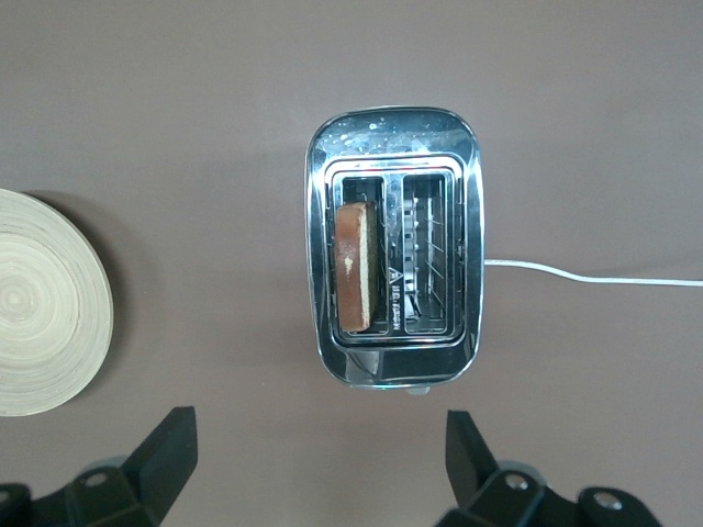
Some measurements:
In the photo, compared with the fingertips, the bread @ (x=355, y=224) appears higher.
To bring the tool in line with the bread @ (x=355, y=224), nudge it right.
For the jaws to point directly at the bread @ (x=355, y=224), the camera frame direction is up.
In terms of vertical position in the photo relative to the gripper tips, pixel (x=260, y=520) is further down.
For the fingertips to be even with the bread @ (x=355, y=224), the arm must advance 16.5 centimetres.
